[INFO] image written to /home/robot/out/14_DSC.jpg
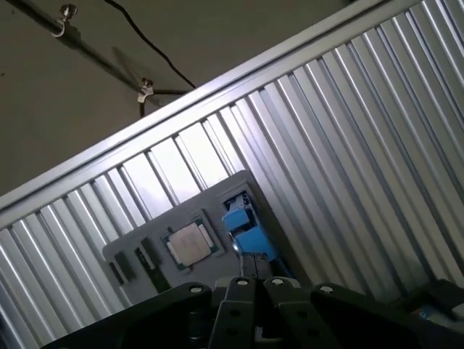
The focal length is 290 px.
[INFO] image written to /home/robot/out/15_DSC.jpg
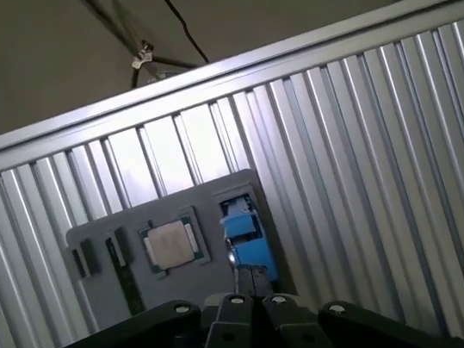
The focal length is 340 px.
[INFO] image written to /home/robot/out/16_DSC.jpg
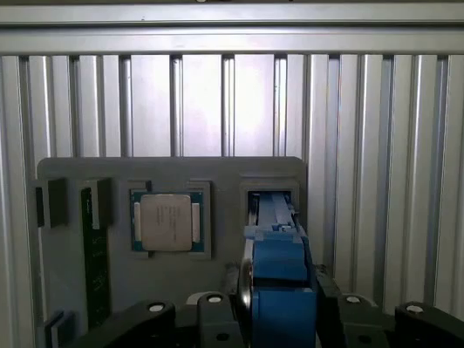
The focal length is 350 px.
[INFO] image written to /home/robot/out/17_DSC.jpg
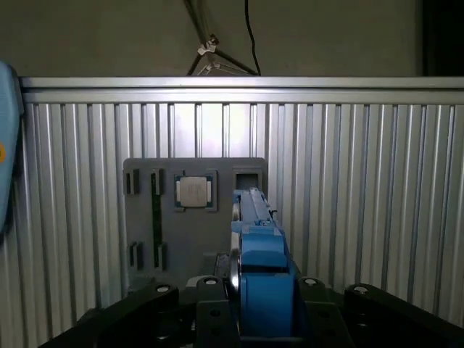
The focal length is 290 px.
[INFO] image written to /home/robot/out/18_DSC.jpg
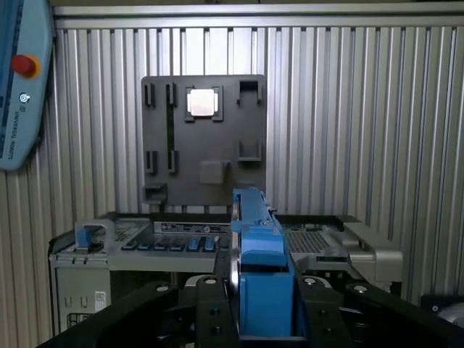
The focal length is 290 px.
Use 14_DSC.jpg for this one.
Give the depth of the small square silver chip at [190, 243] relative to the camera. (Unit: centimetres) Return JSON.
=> {"answer_cm": 33.4}
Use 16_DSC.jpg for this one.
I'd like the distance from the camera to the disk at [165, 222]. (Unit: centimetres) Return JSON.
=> {"answer_cm": 25.1}
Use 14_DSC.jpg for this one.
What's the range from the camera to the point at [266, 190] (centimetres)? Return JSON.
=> {"answer_cm": 35.2}
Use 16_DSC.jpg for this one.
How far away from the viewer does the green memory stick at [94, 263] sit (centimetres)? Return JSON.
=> {"answer_cm": 25.6}
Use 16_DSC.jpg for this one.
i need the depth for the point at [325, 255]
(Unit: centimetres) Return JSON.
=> {"answer_cm": 26.7}
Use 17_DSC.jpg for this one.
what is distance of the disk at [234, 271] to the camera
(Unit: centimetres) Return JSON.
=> {"answer_cm": 12.4}
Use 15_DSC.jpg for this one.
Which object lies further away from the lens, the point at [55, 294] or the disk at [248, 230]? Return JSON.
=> {"answer": "point at [55, 294]"}
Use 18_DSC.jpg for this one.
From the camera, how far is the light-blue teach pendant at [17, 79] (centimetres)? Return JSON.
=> {"answer_cm": 45.5}
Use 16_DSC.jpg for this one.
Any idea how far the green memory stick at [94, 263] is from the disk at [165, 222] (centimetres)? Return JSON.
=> {"answer_cm": 6.2}
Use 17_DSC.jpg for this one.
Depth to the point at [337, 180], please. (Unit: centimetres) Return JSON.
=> {"answer_cm": 41.5}
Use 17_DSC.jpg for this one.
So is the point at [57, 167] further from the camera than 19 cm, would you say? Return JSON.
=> {"answer": true}
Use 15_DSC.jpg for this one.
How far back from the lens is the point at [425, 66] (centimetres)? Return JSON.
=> {"answer_cm": 35.4}
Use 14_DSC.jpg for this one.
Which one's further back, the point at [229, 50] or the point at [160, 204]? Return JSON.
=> {"answer": "point at [229, 50]"}
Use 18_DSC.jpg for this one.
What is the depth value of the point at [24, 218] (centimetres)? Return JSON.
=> {"answer_cm": 51.3}
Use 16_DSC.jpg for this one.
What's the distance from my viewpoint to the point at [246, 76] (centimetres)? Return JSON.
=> {"answer_cm": 25.7}
